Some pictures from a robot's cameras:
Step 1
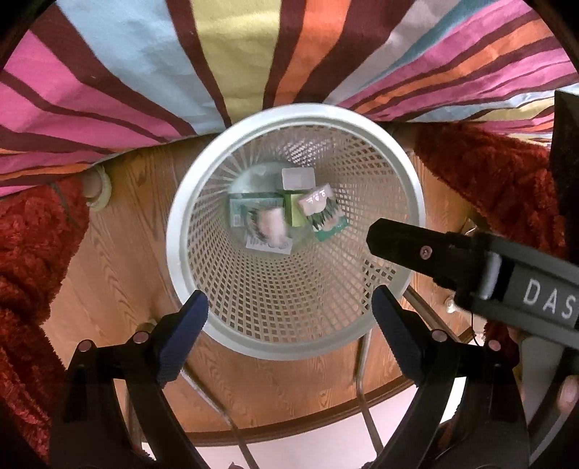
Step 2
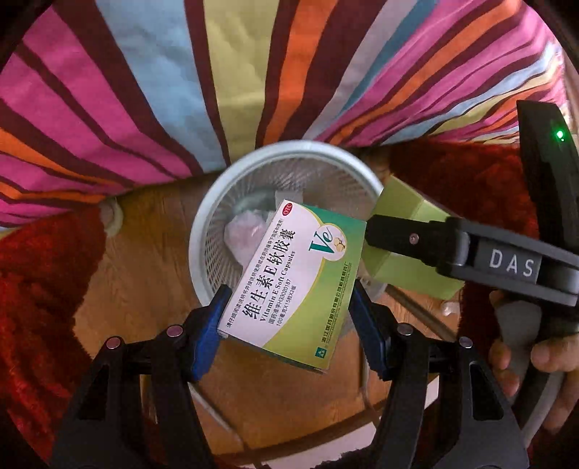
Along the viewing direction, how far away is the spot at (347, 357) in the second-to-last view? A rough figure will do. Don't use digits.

Five hundred ninety millimetres

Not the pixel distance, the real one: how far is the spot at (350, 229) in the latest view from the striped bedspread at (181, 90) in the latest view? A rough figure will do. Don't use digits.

One hundred nineteen millimetres

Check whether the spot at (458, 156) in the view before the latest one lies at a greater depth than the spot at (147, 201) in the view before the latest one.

Nope

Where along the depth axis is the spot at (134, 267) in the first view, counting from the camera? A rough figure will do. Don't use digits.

Three hundred sixty-three millimetres

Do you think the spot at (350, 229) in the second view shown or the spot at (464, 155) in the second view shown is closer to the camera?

The spot at (350, 229) in the second view shown

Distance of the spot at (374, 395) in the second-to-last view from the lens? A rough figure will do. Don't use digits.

Six hundred ninety millimetres

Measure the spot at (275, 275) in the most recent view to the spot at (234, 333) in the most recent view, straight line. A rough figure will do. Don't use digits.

Thirty-two millimetres

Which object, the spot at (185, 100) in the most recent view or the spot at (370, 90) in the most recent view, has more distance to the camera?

The spot at (370, 90) in the most recent view

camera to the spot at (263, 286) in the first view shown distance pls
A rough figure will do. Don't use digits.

Three hundred ten millimetres

